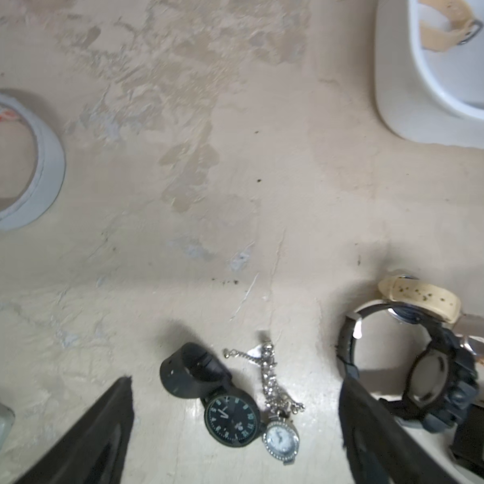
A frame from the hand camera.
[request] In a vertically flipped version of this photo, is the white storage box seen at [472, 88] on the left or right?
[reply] Right.
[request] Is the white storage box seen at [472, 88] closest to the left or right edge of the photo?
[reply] Right.
